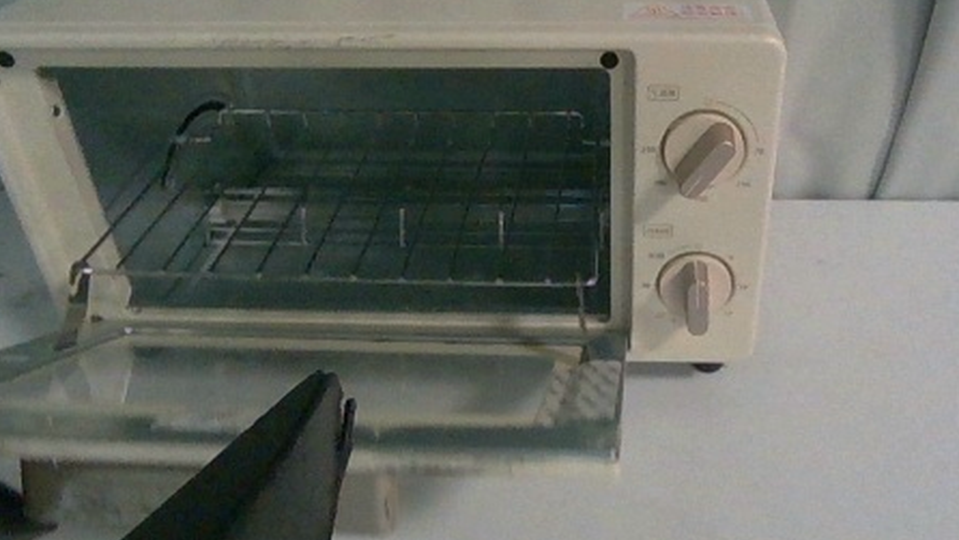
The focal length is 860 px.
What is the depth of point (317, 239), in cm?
51.8
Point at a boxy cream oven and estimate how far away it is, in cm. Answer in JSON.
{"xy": [448, 164], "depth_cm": 58.0}
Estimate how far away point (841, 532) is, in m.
0.395
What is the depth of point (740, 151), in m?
0.375
